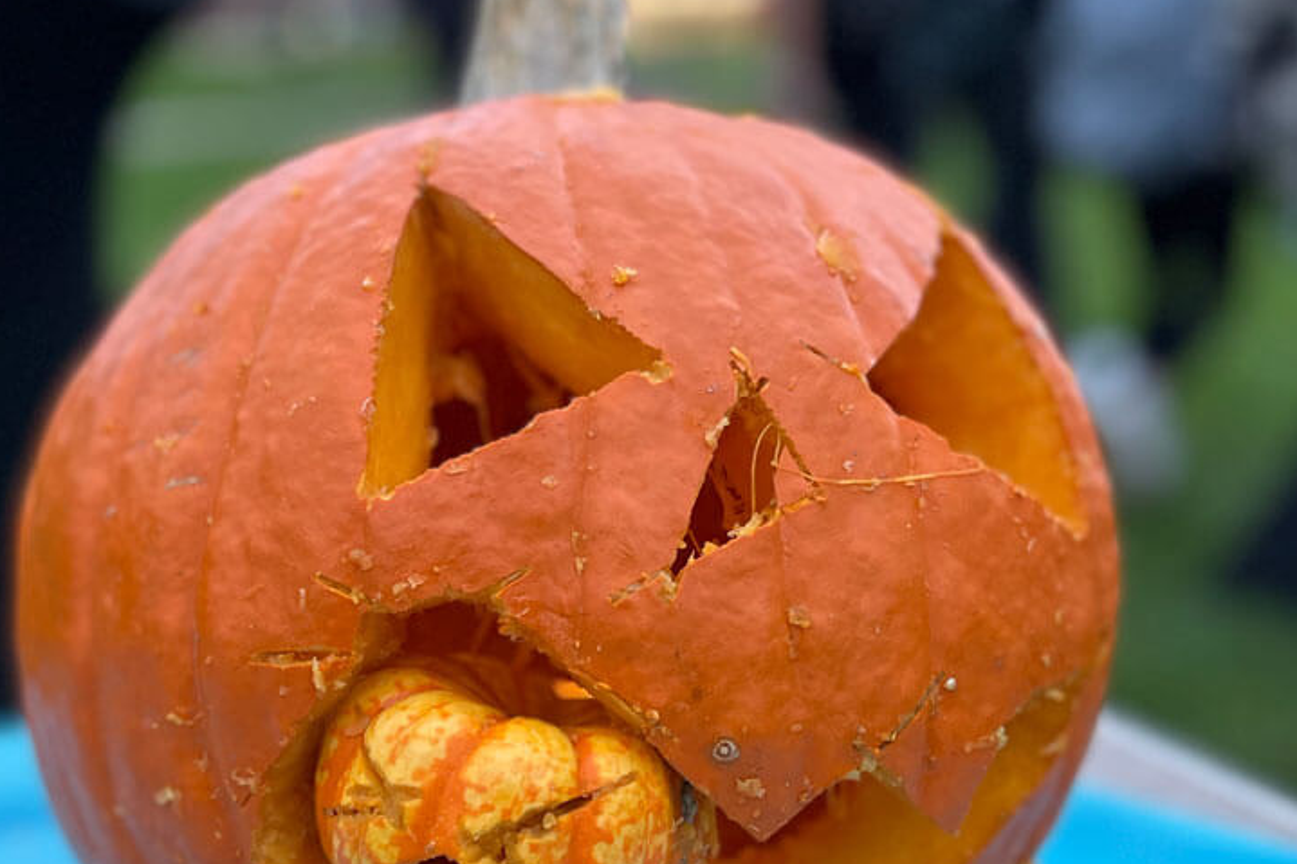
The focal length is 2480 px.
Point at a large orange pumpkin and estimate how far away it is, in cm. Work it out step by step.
Pixel: (581, 551)
Opposite edges: (18, 634), (1108, 522)
Apparent span = √((1108 − 18)² + (634 − 522)²) = 1096 px
True span ≈ 29.8 cm
Distance from the camera = focal length × true span ÷ apparent span = 2480 × 29.8 ÷ 1096 = 67.4 cm
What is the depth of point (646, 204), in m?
0.684
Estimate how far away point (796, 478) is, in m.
0.645
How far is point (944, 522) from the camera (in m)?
0.662
